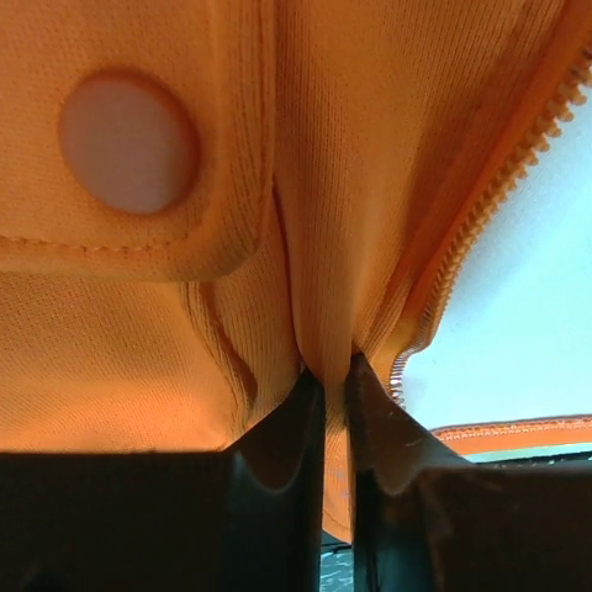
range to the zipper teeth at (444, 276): 12 cm.
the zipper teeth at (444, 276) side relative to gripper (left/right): Right.
